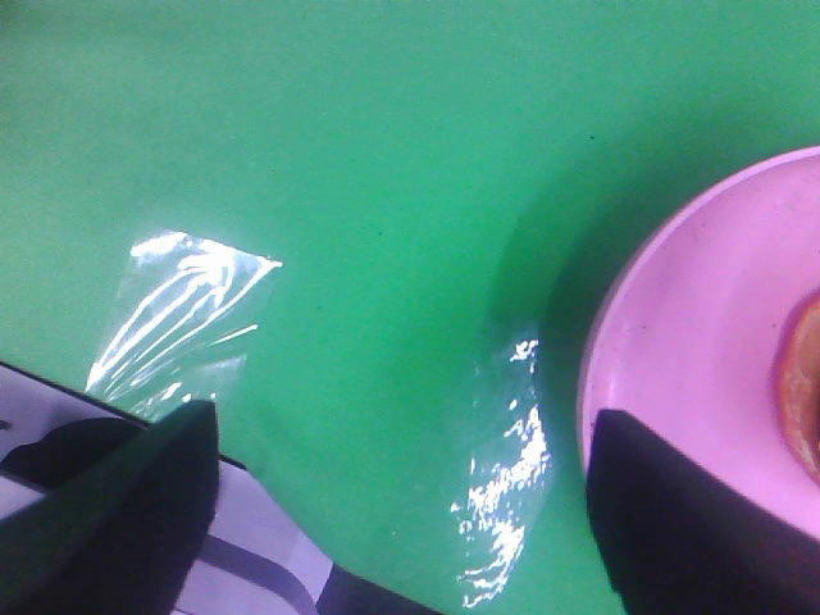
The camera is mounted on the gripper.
[INFO] the burger @ <800, 385> distance from fingertips: 0.20m
[INFO] the pink plate @ <678, 372> lateral offset from the fingertips: right 0.11m
[INFO] forward TCP travel left to the pink plate @ <678, 372>: 0.12m
